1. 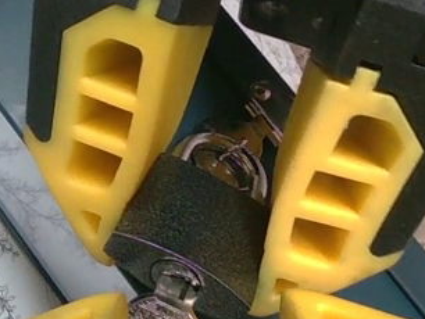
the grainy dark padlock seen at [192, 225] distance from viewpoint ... 11.3 centimetres.
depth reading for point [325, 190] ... 10.5 centimetres.
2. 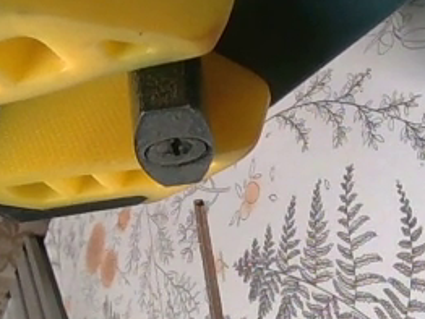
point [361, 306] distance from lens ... 23.3 centimetres.
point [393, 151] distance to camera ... 23.7 centimetres.
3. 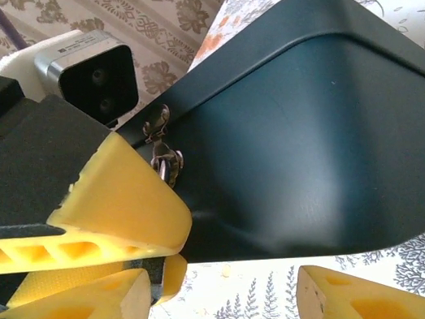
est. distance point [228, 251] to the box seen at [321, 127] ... 5.4 centimetres.
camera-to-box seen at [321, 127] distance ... 8.3 centimetres.
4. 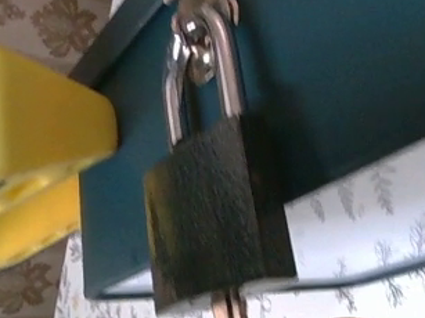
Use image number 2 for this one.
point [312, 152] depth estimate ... 28.1 centimetres.
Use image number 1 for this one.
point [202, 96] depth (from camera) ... 15.2 centimetres.
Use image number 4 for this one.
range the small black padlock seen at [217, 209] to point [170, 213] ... 1.4 centimetres.
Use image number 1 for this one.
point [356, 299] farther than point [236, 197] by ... 3.4 centimetres.
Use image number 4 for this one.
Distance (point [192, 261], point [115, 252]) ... 5.4 centimetres.
